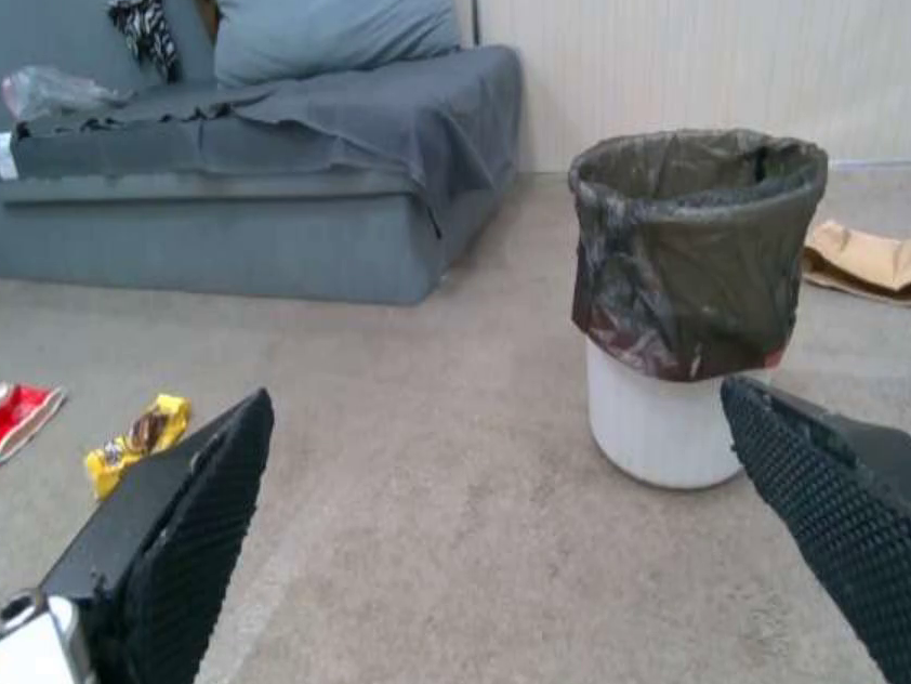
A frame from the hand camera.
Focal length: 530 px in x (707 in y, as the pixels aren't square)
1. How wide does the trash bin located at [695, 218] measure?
20.8cm.
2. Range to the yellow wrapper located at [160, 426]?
74.8cm.
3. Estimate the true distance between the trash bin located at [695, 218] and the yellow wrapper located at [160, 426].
70.7cm.
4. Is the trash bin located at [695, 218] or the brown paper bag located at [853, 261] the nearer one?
The trash bin.
